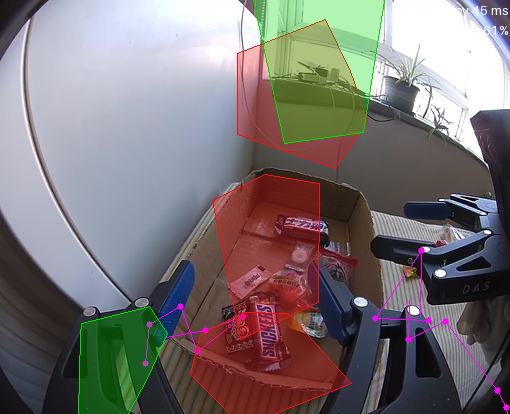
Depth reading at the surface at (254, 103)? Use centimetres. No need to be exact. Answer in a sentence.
Along the camera's viewing axis, the surface at (254, 103) is 53 cm out.

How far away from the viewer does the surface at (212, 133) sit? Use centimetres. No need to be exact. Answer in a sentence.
Seen from the camera, the surface at (212, 133) lies at a depth of 32 cm.

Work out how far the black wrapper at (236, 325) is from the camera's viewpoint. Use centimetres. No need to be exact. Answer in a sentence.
The camera sees the black wrapper at (236, 325) at a depth of 15 cm.

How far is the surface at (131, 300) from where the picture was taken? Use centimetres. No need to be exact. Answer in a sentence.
Measured from the camera, the surface at (131, 300) is 17 cm away.

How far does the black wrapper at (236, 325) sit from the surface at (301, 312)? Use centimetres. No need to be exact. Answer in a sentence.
The distance separating the surface at (301, 312) and the black wrapper at (236, 325) is roughly 6 cm.

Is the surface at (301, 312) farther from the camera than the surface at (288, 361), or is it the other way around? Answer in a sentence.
Of the surface at (301, 312) and the surface at (288, 361), the more distant from the viewpoint is the surface at (301, 312).

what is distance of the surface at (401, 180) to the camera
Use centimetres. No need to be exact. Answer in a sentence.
The camera depth at the surface at (401, 180) is 58 cm.

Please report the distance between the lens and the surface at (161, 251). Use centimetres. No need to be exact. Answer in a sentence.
The distance from the camera to the surface at (161, 251) comes out to 23 cm.

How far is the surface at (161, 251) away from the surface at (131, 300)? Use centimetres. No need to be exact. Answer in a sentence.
Measured point to point, the surface at (161, 251) and the surface at (131, 300) are 8 cm apart.

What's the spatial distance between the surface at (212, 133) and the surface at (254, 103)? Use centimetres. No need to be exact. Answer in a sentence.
The Euclidean distance from the surface at (212, 133) to the surface at (254, 103) measures 30 cm.

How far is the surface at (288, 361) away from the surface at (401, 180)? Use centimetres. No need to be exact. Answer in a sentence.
Going straight from the surface at (288, 361) to the surface at (401, 180) covers 74 cm.

